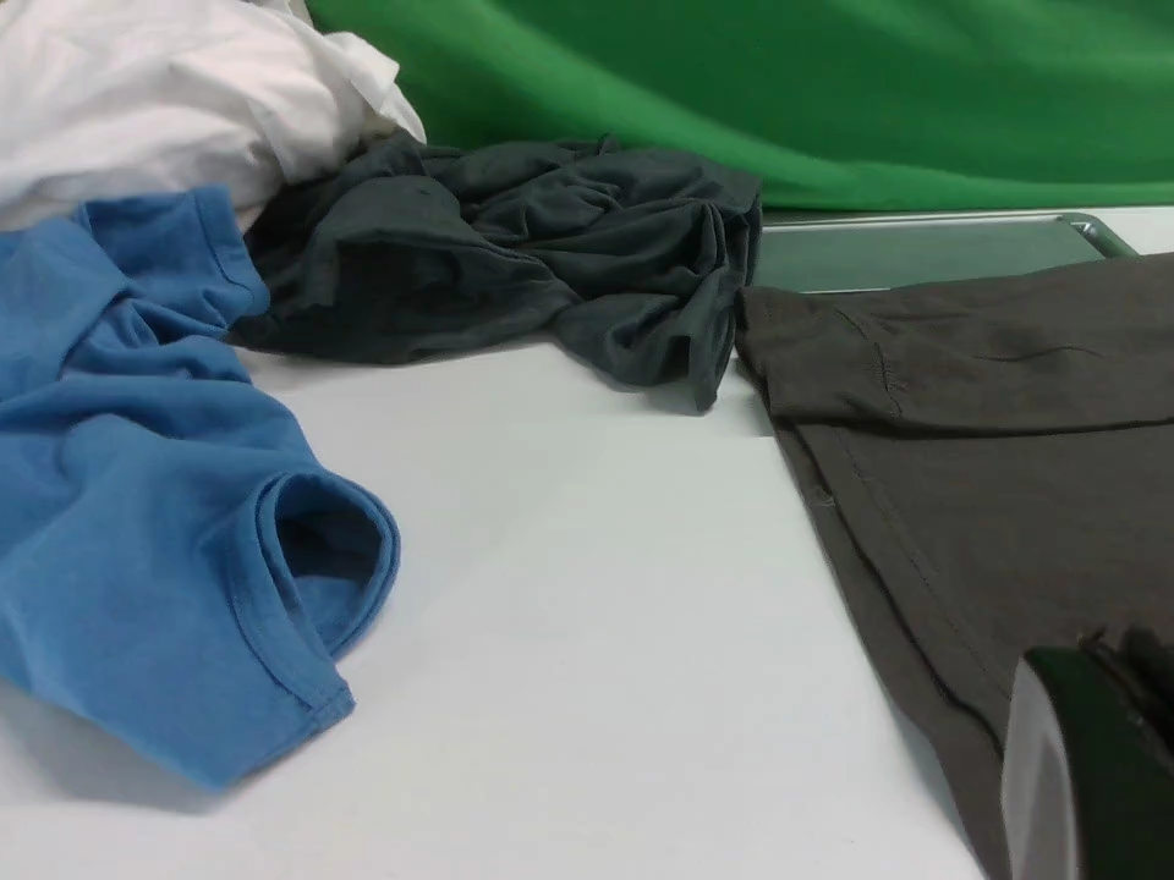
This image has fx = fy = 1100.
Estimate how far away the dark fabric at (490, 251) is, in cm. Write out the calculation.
Actual span ~ 23.1 cm
Endpoints: (258, 220), (741, 285)
Span in pixels = sqrt((741 - 258)**2 + (285 - 220)**2) = 487 px
Depth = focal length * actual span / span in pixels = 1100 * 23.1 / 487 = 52.2 cm
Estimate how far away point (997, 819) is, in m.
0.29
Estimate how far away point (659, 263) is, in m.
0.53
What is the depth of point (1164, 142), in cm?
65.5
